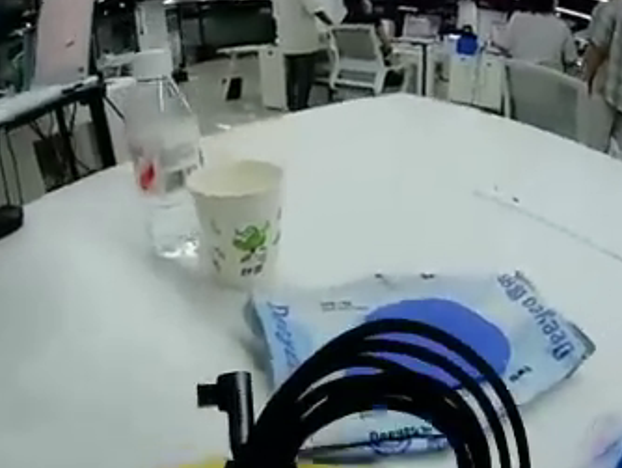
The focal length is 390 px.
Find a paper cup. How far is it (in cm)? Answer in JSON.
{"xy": [239, 196], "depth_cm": 25.1}
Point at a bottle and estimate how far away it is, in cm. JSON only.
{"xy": [161, 122], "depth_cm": 27.6}
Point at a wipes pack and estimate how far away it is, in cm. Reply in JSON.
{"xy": [496, 314], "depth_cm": 24.1}
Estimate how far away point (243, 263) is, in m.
0.289
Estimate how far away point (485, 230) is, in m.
0.356
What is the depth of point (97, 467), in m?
0.187
